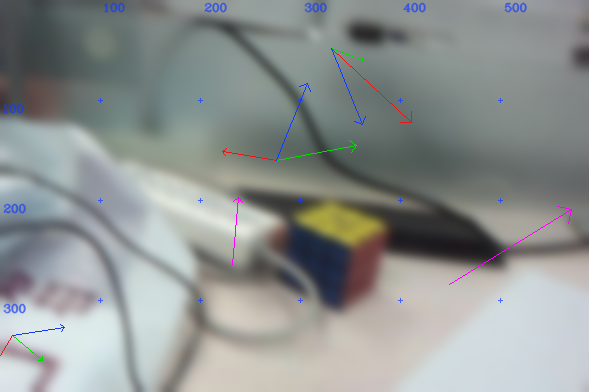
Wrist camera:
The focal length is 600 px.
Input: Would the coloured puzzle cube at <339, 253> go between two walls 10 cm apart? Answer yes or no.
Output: Yes.
